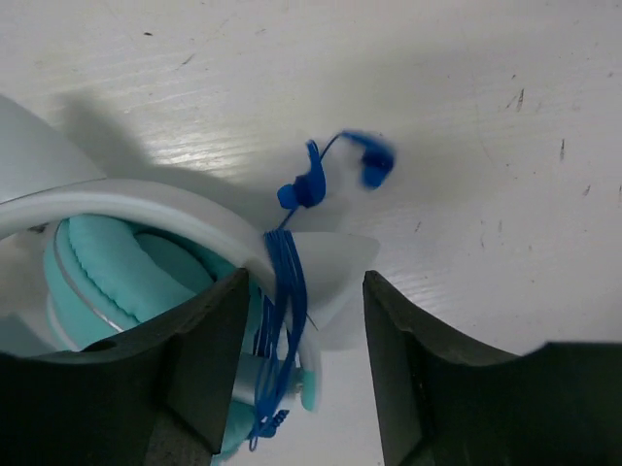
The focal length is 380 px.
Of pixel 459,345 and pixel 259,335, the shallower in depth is pixel 459,345.
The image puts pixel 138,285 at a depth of 13.7 centimetres.
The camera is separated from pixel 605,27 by 18.9 centimetres.
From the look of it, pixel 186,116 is 18.4 centimetres from the camera.
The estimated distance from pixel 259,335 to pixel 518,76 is 17.8 centimetres.
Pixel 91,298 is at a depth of 13.7 centimetres.
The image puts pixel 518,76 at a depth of 19.1 centimetres.
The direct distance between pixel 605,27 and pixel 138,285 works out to 24.6 centimetres.
